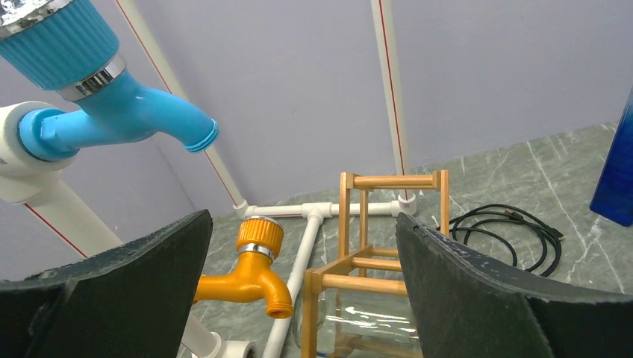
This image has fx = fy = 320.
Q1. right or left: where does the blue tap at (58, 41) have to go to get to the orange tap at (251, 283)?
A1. right

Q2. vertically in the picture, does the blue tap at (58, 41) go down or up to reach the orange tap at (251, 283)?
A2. down

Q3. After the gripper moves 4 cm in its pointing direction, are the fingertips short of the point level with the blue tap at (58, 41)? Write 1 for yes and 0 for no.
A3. 0

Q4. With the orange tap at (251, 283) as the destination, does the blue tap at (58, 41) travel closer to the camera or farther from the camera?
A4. farther

